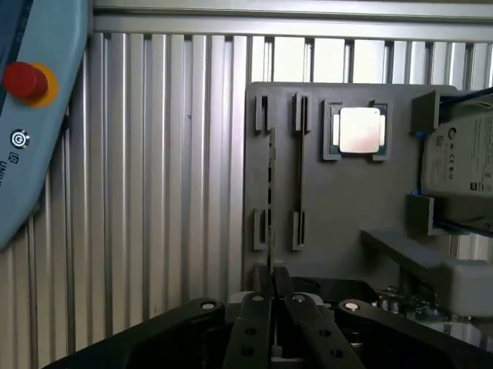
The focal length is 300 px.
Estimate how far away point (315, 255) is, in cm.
30.3
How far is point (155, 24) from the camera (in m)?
0.295
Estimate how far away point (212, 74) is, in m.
0.299
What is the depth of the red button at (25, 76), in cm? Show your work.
Physical size ≈ 2.8 cm
Endpoints: (23, 99), (27, 63)
Size in pixels = √((27 − 23)² + (99 − 63)²) = 36 px
Distance from the camera = focal length × physical size / size in pixels = 300 × 2.8 / 36 = 23.3 cm
